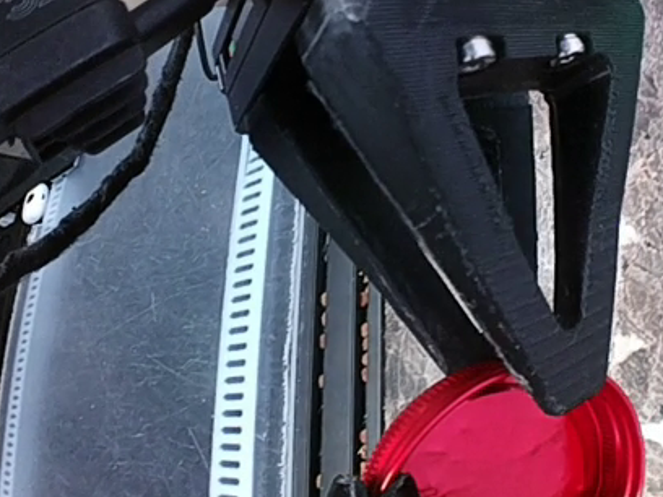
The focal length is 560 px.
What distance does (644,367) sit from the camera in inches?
8.23

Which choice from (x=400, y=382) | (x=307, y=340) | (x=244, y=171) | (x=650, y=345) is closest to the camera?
(x=650, y=345)

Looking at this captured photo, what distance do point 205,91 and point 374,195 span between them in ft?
1.413

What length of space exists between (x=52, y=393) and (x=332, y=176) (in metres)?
0.506

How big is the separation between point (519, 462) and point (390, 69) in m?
0.077

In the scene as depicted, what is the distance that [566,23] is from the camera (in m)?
0.083

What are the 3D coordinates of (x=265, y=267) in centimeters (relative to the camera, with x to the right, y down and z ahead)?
(-4.3, 1.2, 36.5)

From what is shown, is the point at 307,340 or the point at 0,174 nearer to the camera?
the point at 0,174

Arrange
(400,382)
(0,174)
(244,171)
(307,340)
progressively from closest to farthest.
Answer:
(0,174), (400,382), (307,340), (244,171)

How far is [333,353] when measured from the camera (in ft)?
1.027

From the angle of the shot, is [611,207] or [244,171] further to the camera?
[244,171]

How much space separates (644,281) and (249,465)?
0.242 metres

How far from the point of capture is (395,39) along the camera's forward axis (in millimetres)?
71

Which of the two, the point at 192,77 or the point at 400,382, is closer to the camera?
the point at 400,382

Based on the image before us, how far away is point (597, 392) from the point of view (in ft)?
0.304

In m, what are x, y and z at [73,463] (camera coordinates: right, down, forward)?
(-0.229, 0.191, 0.435)

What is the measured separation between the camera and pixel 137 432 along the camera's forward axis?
0.393 meters

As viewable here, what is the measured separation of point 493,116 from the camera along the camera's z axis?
115mm

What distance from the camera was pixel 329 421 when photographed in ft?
0.982

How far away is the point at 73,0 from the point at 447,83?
0.053m

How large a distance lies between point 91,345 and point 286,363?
0.243 m

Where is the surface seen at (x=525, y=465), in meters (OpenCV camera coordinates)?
(0.037, 0.043, 0.099)

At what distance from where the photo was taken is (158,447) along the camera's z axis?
372 millimetres
